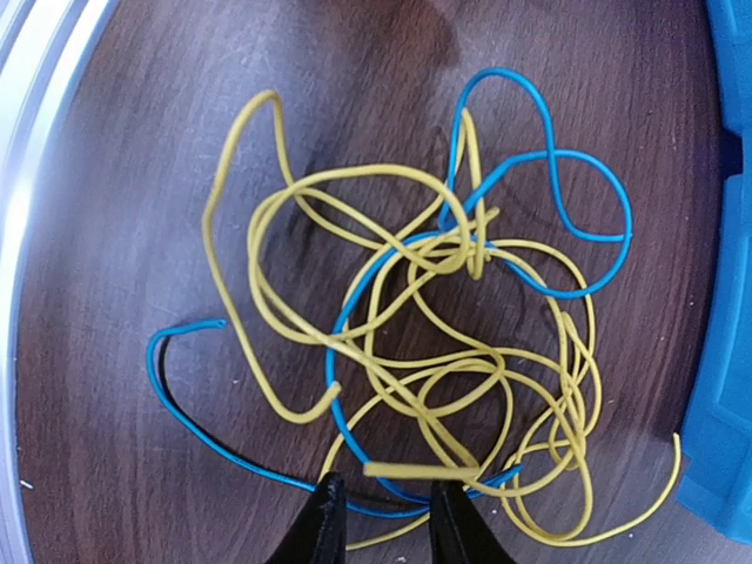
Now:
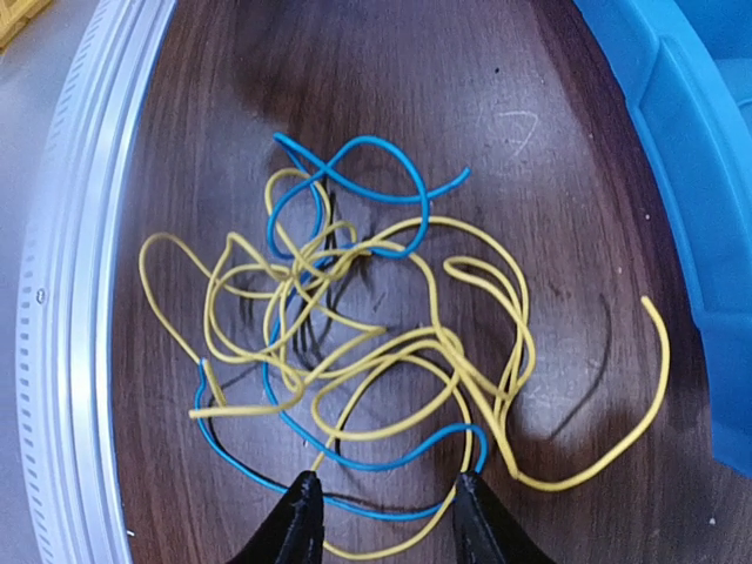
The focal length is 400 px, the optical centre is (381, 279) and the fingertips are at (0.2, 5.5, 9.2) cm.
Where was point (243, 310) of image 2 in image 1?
[294, 226]
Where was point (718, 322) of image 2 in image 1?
[730, 422]
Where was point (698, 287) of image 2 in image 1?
[721, 388]
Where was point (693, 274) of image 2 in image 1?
[724, 377]
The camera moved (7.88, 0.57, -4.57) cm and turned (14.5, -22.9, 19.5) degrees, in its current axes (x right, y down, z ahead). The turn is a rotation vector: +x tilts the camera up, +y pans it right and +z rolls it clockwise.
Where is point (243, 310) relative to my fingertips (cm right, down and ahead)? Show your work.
In image 1: (294, 226)
Lens distortion: small
Without the rotation = (294, 226) rotated by (-14.5, 22.9, -19.5) degrees = (459, 332)
Shift in x = 459 − 243 = 216 px
Pixels from centre = 459 − 381 = 78 px
Depth = (focal length × move right − pixels from centre × move ahead) / shift = (400 × 7.88 − 78 × (-4.57)) / 216 = (3152 − (-356.46)) / 216 = 3508.46 / 216 = 16.2 cm
Right of the camera ≈ -5.8 cm
Down from the camera ≈ 1.3 cm
Offset = (right, down, depth) − fingertips = (-5.8, 1.3, 16.2) − (0.2, 5.5, 9.2) = (-6.0, -4.2, 7.0) cm
Between the fingers? no
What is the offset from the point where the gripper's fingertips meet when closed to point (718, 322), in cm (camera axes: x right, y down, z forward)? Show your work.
In image 1: (730, 422)
Lens distortion: too large to triangulate
Depth ≈ 7.7 cm
Right of the camera ≈ 8.7 cm
Down from the camera ≈ 1.1 cm
Offset = (right, down, depth) − fingertips = (8.7, 1.1, 7.7) − (0.2, 5.5, 9.2) = (8.5, -4.4, -1.5) cm
Between the fingers? no
